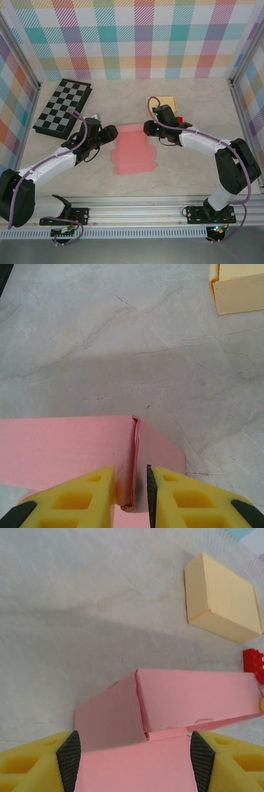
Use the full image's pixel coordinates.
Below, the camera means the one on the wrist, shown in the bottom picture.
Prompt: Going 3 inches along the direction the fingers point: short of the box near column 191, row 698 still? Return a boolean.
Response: false

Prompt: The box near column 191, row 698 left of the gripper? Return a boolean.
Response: false

